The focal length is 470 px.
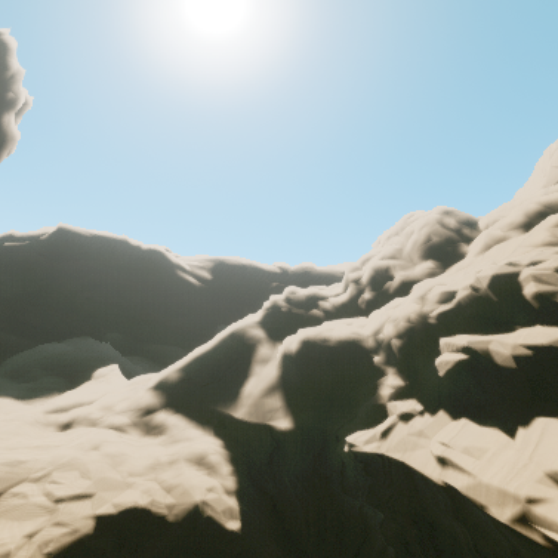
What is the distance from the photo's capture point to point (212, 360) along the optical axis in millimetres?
31241

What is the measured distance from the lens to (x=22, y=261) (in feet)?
148

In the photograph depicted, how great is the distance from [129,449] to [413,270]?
18760 mm

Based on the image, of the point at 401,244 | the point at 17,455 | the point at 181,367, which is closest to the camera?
the point at 17,455

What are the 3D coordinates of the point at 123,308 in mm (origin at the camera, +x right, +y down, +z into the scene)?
(-16229, 2912, 50211)

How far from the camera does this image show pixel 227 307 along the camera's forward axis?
182ft

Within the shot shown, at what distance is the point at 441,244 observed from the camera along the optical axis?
30050mm

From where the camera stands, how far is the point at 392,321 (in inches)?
914

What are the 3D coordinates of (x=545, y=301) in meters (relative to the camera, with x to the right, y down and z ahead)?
(9.23, 0.72, 16.41)

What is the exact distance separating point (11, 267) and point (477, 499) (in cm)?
4445

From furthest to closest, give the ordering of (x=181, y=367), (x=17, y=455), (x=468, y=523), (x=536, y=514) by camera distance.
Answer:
(x=181, y=367) > (x=17, y=455) > (x=468, y=523) > (x=536, y=514)

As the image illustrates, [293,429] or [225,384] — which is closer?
[293,429]

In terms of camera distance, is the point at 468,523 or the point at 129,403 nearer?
the point at 468,523

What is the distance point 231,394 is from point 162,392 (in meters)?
4.33

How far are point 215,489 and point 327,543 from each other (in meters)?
5.65

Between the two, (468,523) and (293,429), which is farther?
(293,429)

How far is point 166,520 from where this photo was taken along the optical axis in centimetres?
2025

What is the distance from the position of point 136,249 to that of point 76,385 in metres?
20.8

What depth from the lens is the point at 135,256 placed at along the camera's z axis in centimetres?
5022

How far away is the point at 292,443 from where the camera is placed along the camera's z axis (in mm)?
24192

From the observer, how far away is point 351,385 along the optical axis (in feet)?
80.9

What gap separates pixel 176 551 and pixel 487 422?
12.9 m

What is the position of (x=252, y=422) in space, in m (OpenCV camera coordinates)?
(-1.37, 7.35, 25.40)
